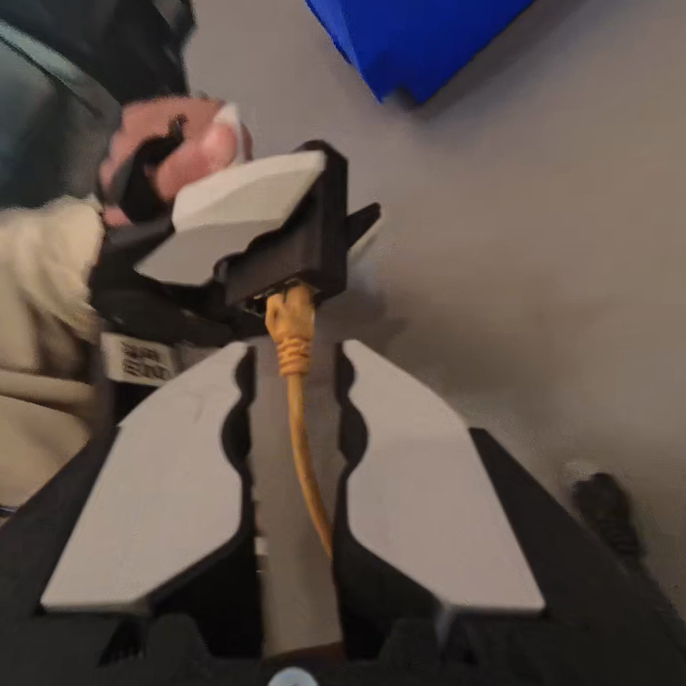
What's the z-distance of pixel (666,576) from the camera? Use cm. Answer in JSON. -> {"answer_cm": 16}
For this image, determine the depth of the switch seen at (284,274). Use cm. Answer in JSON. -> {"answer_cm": 15}
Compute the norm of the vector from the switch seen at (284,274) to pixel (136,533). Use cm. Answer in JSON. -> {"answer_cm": 10}
